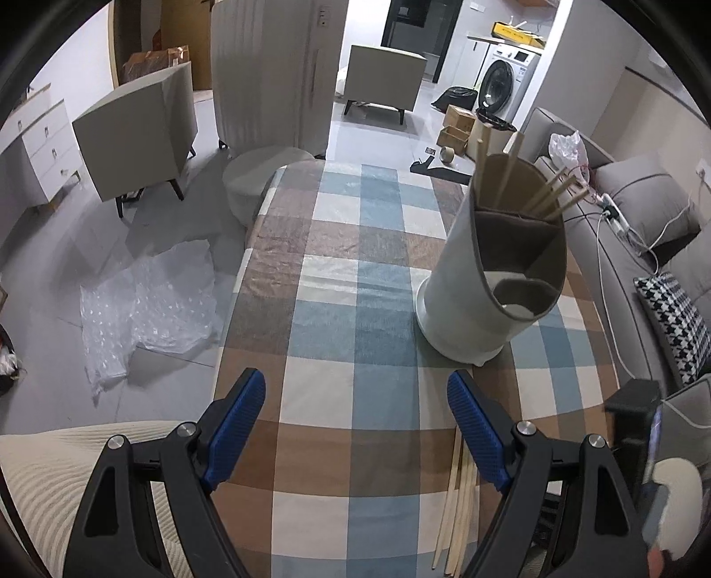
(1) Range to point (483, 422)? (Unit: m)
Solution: 0.078 m.
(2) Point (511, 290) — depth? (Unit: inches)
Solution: 7.7 in.
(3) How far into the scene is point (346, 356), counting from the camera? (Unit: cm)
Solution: 25.8 cm.
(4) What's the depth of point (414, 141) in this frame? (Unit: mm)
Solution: 1313 mm.
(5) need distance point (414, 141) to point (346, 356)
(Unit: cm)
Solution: 146.4 cm.
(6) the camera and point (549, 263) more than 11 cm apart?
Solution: Yes.
